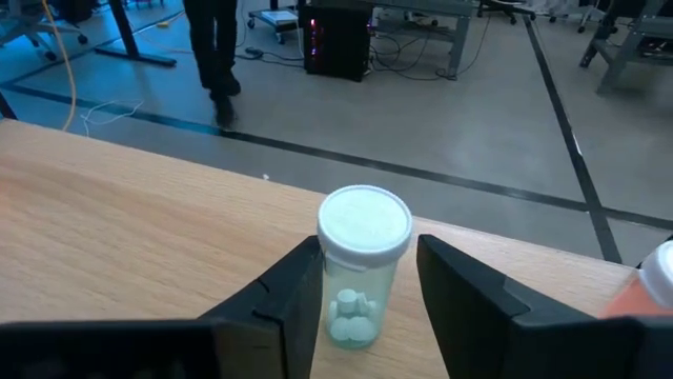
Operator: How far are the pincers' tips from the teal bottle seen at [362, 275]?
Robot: 1.5cm
